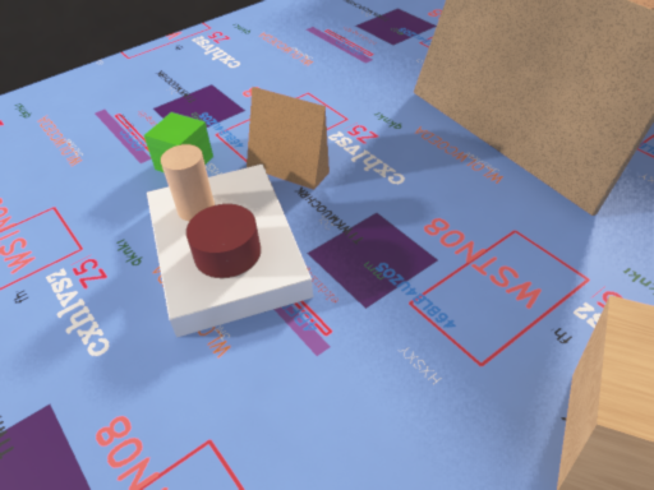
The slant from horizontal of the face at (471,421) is 0°.
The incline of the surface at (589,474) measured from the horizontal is 90°.
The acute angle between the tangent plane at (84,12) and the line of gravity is 0°.
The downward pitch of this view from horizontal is 46°.
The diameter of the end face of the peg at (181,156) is 2.2 cm.
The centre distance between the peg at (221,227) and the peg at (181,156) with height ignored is 4.4 cm.
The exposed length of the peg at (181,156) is 3.8 cm.
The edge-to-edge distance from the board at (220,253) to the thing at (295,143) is 0.7 cm.
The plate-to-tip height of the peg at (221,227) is 2.0 cm.
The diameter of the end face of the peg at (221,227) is 3.7 cm.
